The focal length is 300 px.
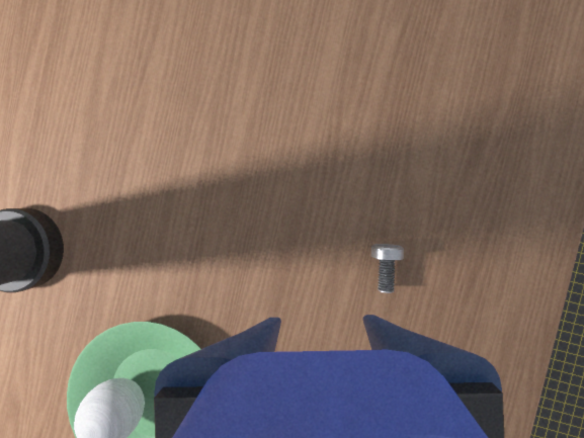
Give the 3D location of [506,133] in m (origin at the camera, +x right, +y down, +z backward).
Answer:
(0.211, -0.084, -0.280)

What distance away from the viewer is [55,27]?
335 millimetres

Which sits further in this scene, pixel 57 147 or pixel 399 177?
pixel 57 147

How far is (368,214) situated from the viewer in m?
0.30

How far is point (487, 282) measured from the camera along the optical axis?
29.2 centimetres

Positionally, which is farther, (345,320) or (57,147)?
(57,147)

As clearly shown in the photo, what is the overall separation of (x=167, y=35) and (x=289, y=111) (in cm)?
15.6

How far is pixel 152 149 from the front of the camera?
0.33 meters

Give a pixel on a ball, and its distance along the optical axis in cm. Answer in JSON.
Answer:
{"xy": [109, 414], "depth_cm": 29.1}

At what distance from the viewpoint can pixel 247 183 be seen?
31.7 centimetres

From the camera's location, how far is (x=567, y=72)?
0.880 feet

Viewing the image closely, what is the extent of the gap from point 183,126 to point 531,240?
37.1cm

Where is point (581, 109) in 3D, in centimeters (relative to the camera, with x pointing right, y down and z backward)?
(27.9, -10.5, -26.9)

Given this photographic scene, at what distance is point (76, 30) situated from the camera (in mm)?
331

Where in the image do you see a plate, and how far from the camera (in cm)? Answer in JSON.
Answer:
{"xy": [136, 363], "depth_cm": 34.2}

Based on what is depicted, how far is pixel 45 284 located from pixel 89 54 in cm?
26.0

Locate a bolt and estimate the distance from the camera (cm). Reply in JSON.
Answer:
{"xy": [387, 264], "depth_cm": 28.2}

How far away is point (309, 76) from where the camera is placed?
0.30m

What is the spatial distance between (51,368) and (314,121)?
15.64 inches
